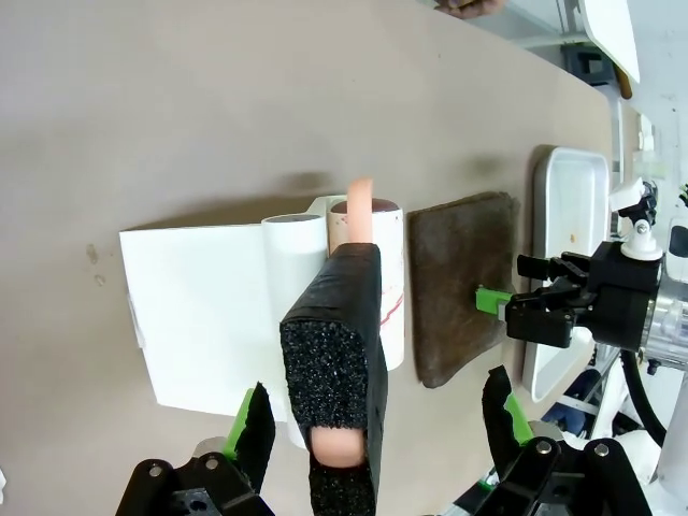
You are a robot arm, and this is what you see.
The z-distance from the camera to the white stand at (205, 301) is 7.1 inches.
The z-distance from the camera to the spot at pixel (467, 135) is 13.5 inches.
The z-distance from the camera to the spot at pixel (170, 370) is 7.7 inches.
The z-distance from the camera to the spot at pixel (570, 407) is 72.9 inches.
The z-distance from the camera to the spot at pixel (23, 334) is 6.0 inches.
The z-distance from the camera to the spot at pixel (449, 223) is 13.1 inches.
